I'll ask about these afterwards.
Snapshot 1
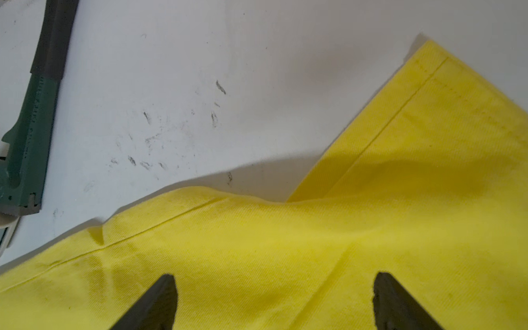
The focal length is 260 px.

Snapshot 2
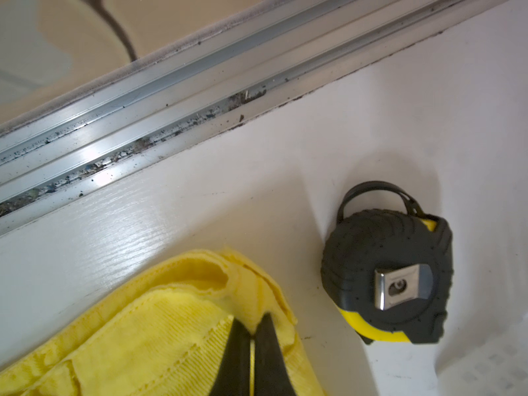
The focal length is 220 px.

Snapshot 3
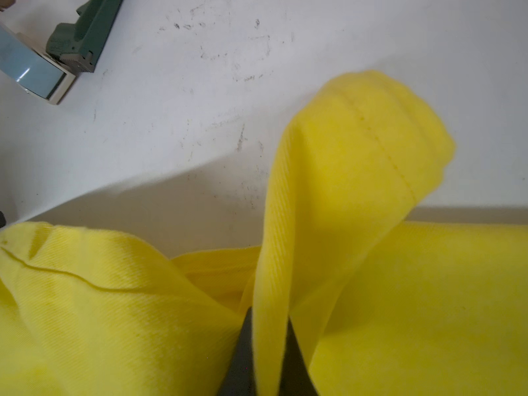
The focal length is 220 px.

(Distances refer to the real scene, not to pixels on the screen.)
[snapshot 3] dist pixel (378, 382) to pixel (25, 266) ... 22.2 centimeters
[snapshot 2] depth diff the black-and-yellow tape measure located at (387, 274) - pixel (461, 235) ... -4.2 centimeters
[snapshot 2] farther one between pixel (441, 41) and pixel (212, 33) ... Pixel (212, 33)
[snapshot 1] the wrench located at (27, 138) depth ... 23.8 centimeters
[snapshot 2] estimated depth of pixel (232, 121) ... 14.1 centimeters
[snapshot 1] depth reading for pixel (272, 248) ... 19.3 centimeters
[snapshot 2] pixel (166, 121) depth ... 14.7 centimeters
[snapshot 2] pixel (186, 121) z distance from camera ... 14.8 centimeters
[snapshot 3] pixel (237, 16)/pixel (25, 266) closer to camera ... Pixel (25, 266)
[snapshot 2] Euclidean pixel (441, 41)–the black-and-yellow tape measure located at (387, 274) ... 13.6 centimeters
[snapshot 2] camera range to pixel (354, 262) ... 11.9 centimeters
